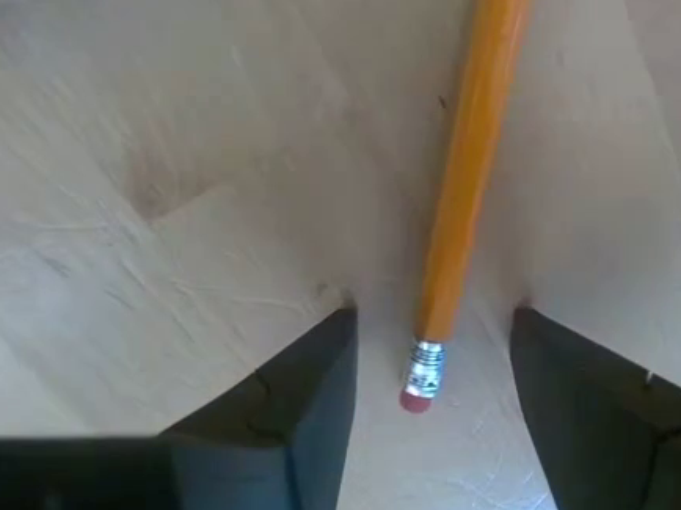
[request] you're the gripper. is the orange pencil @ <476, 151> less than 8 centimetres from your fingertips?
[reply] yes
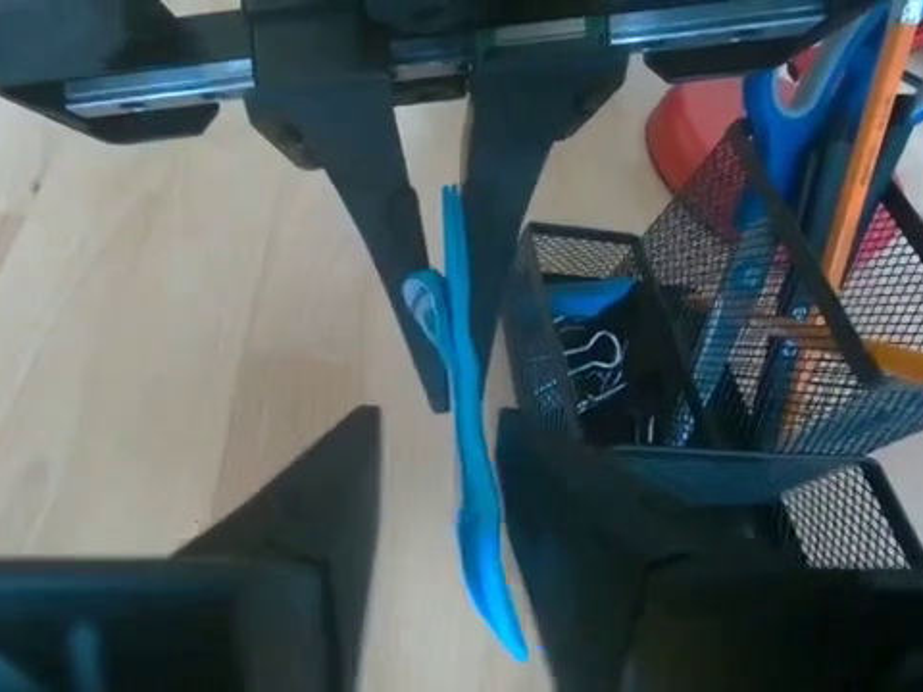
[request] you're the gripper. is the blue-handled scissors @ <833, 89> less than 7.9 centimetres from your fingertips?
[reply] no
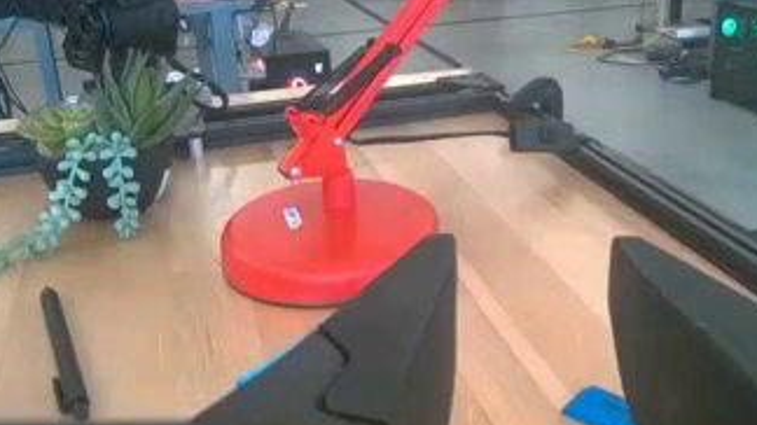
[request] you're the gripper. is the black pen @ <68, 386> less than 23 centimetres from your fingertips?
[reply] no
